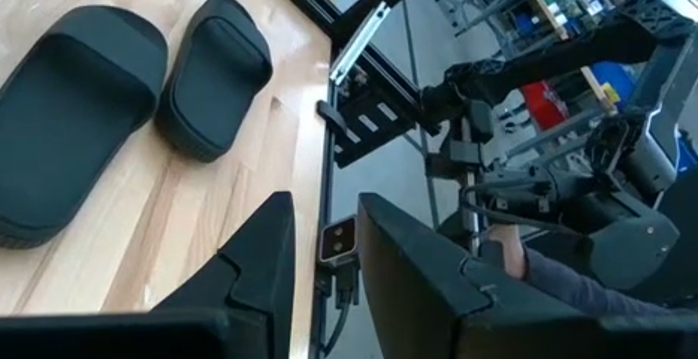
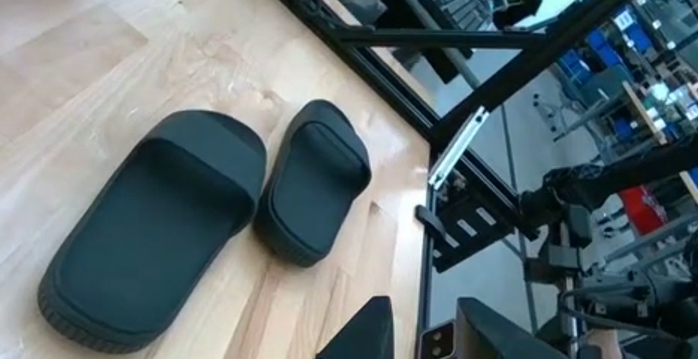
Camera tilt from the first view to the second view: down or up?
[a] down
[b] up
b
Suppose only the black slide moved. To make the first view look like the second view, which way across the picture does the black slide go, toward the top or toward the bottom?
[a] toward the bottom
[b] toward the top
a
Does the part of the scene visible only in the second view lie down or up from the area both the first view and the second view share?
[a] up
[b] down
a
